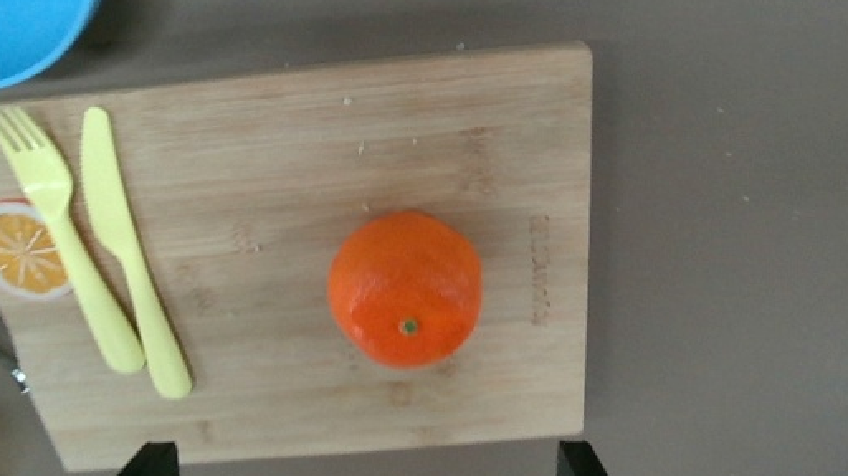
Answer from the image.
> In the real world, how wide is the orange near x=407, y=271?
The true width of the orange near x=407, y=271 is 71 millimetres.
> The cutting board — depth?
The range from the camera to the cutting board is 318 millimetres.
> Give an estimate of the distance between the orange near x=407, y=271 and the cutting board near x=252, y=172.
The real-world distance between the orange near x=407, y=271 and the cutting board near x=252, y=172 is approximately 96 millimetres.
